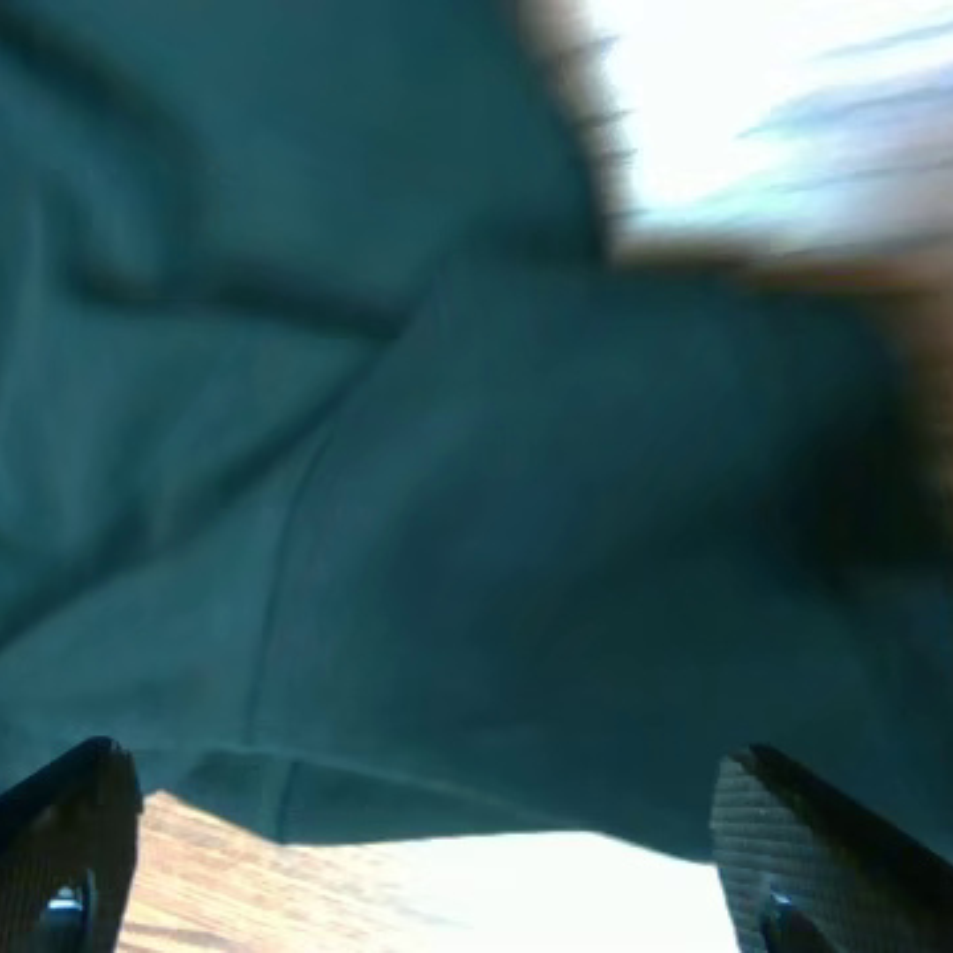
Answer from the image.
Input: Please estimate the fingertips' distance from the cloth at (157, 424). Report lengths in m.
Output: 0.131 meters.
